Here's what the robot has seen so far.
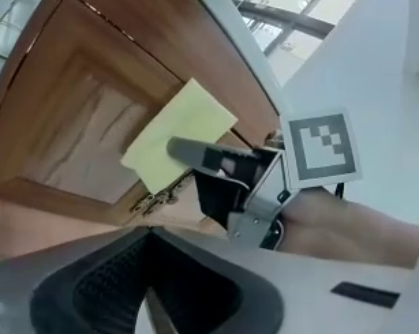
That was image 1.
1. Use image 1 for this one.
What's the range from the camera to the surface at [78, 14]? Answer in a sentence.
The surface at [78, 14] lies at roughly 11.2 centimetres from the camera.
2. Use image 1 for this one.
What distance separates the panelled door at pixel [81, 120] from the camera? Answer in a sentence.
Seen from the camera, the panelled door at pixel [81, 120] lies at a depth of 18.9 centimetres.
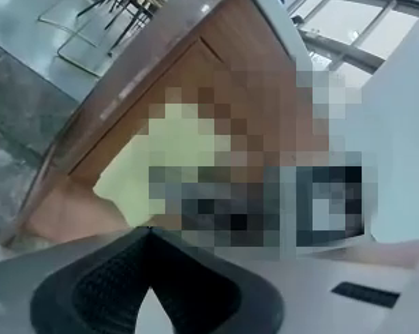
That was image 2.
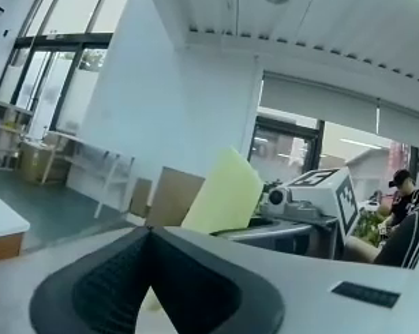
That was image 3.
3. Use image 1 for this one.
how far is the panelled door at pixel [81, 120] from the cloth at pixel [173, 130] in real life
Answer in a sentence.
As the crow flies, the cloth at pixel [173, 130] to the panelled door at pixel [81, 120] is 11.0 centimetres.
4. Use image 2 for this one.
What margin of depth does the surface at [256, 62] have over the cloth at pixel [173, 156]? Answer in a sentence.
Depth-wise, the surface at [256, 62] exceeds the cloth at pixel [173, 156] by 3.6 centimetres.
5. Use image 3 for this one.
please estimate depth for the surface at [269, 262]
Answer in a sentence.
In camera coordinates, the surface at [269, 262] has a depth of 8.2 centimetres.
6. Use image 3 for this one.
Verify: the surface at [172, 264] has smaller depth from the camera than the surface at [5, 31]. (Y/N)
Y
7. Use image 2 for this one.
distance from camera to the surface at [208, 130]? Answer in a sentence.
The z-distance from the camera to the surface at [208, 130] is 20.1 centimetres.
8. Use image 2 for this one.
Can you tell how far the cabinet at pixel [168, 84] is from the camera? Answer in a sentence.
The image puts the cabinet at pixel [168, 84] at a depth of 22.3 centimetres.
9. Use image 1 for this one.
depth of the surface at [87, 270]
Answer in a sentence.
The distance between the lens and the surface at [87, 270] is 6.4 centimetres.
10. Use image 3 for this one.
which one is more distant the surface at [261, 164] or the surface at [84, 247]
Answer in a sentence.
Checking the surface at [261, 164] against the surface at [84, 247], the farther from the camera turns out to be the surface at [261, 164].
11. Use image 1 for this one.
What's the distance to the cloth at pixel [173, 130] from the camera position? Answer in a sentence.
The camera is separated from the cloth at pixel [173, 130] by 24.2 centimetres.
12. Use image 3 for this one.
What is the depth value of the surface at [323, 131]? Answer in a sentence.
The camera is separated from the surface at [323, 131] by 280.5 centimetres.
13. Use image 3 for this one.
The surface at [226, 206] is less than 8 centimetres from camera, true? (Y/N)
N
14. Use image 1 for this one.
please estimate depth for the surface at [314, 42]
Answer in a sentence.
The surface at [314, 42] is at a depth of 311.6 centimetres.
